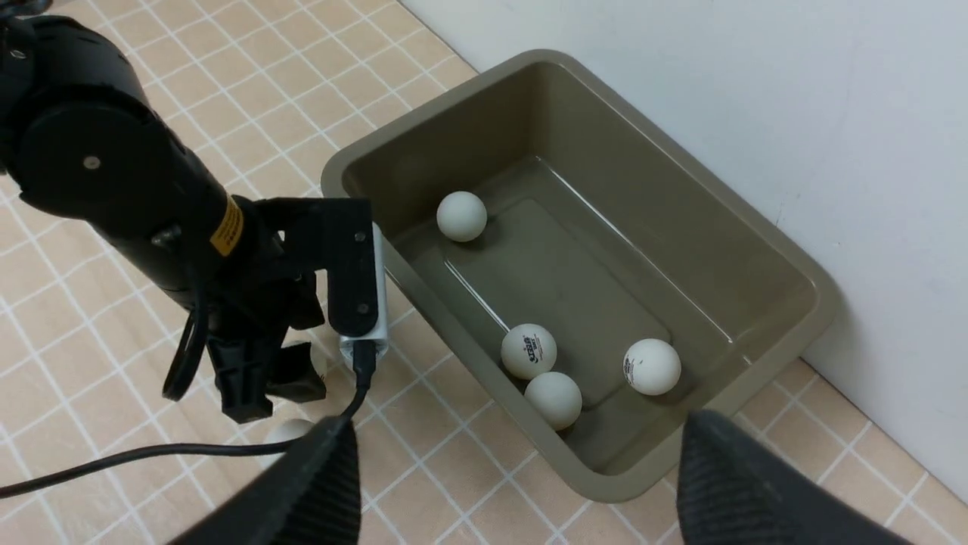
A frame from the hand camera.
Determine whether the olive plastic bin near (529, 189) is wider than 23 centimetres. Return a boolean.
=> True
